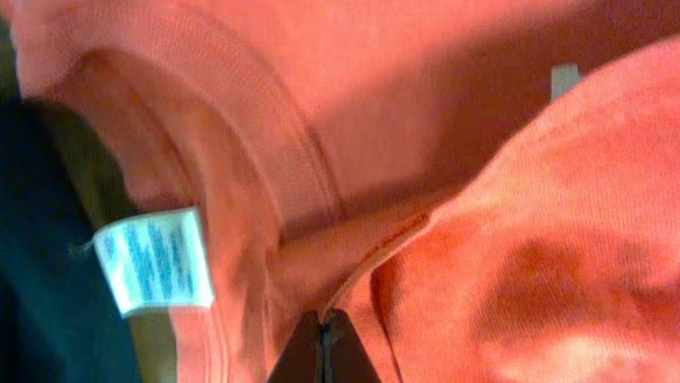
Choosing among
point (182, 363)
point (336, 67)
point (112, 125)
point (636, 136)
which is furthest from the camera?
point (182, 363)

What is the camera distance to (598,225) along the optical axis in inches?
4.54

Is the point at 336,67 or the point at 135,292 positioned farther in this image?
the point at 135,292

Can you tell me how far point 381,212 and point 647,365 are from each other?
0.081 metres

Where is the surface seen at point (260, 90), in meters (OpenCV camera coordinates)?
(-0.026, -0.032, 0.140)

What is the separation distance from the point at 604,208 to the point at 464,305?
4.4 cm

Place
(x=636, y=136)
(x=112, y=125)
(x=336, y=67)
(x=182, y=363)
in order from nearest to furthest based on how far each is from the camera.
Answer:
(x=636, y=136) < (x=336, y=67) < (x=112, y=125) < (x=182, y=363)

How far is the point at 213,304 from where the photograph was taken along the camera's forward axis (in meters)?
0.161

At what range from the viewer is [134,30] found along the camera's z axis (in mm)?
142

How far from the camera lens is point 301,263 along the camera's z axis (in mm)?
140

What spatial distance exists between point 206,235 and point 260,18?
0.247ft

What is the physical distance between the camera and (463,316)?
0.420 ft

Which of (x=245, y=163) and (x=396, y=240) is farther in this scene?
(x=245, y=163)

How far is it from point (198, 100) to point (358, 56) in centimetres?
5.6

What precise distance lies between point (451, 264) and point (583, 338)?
0.124 ft

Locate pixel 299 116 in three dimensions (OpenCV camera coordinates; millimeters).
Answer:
(-13, -23, 139)

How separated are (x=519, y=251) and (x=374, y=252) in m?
0.040

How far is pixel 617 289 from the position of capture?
11.9cm

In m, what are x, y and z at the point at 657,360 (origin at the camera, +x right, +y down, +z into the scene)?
(0.082, 0.044, 0.118)

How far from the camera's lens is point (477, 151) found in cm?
12.4

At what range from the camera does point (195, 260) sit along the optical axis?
15.5 centimetres

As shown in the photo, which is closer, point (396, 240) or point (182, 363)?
point (396, 240)

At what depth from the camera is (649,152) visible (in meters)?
0.109
